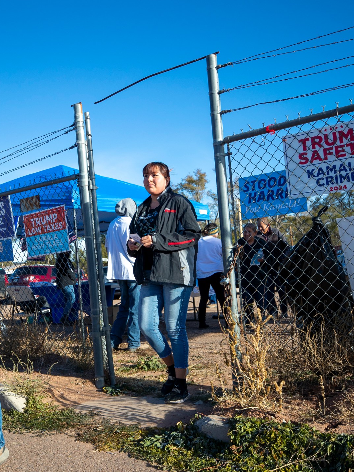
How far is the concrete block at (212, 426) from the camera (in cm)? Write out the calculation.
Edge pixels: (195, 421), (228, 430)
Physical size ≈ 20.3 cm
Size in pixels = √((228 − 195)² + (430 − 421)²) = 34 px
Focal length ≈ 500 px
Distance = focal length × physical size / size in pixels = 500 × 20.3 / 34 = 298.5 cm
